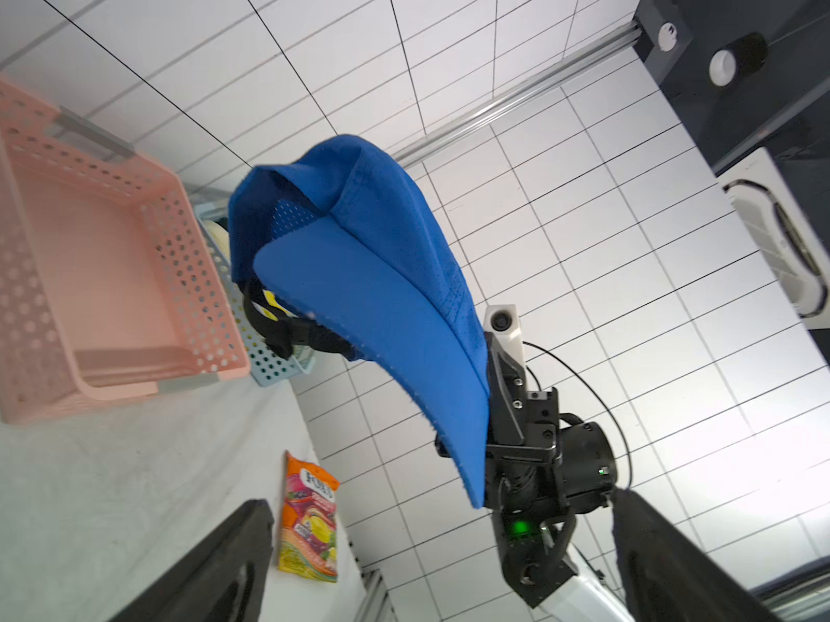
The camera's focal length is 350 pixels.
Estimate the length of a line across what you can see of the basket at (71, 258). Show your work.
True size ≈ 29.5 cm
Edges: (33, 94), (129, 403)
Size in the image = sqrt((129 - 33)^2 + (403 - 94)^2) = 324 px
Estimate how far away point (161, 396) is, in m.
0.428
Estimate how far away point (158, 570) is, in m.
0.346
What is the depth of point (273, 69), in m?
0.486
